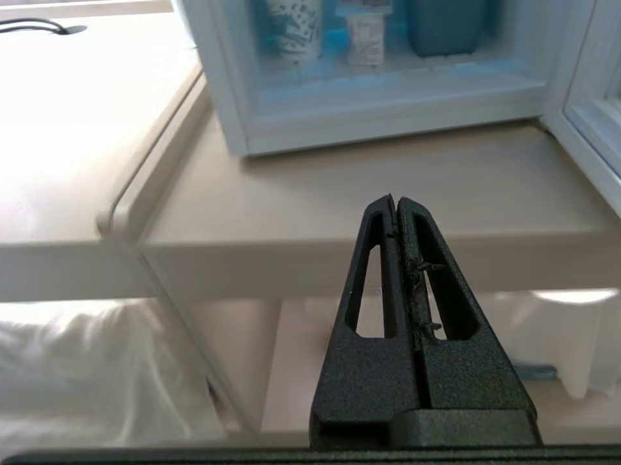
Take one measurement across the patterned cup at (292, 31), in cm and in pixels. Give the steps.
True span ≈ 5.1 cm
Edges: (276, 31), (319, 31)
Span in pixels = 319 − 276 = 43 px
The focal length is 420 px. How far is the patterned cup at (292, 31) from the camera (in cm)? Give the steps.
Depth = focal length × true span ÷ span in pixels = 420 × 5.1 ÷ 43 = 49.8 cm
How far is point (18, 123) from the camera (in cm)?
55.6
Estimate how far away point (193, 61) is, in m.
0.671
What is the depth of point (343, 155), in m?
0.465
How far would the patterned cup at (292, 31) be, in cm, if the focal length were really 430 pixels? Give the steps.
Depth = focal length × true span ÷ span in pixels = 430 × 5.1 ÷ 43 = 51.0 cm
